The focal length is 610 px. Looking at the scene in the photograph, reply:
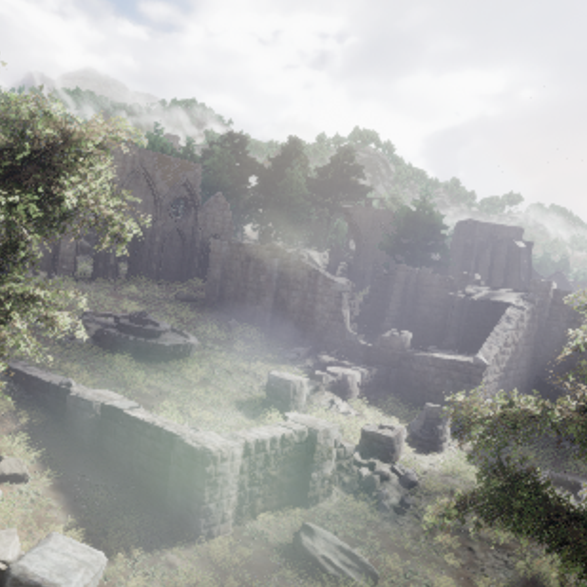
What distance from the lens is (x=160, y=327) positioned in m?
30.4

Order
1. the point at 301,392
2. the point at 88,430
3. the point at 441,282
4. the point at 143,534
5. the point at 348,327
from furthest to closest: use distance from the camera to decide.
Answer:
the point at 441,282 > the point at 348,327 > the point at 301,392 > the point at 88,430 > the point at 143,534

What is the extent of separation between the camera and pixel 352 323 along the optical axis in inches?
1528

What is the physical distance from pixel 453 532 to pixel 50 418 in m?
13.2

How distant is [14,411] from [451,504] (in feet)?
46.6

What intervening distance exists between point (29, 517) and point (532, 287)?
33.5 m

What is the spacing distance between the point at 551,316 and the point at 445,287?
281 inches

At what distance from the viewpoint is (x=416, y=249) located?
48.2 meters

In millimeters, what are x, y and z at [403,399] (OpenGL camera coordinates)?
(6039, -5954, -33839)

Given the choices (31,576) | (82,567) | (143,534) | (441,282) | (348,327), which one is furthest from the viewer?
(441,282)

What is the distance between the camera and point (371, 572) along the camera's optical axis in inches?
624

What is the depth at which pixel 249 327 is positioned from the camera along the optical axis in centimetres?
3789

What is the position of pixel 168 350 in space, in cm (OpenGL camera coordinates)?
(-595, -276, -2853)

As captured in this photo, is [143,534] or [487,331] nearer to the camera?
[143,534]

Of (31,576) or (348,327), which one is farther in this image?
(348,327)

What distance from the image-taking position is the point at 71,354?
84.5ft

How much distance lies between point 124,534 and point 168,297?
27671 millimetres

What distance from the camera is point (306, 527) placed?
1662cm

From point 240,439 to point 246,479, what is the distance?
1.16m

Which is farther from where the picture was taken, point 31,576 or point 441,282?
point 441,282

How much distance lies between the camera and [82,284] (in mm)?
39671

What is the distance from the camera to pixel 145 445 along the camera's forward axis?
17107 mm

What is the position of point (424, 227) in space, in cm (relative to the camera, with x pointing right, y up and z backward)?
(1058, 528, -4972)
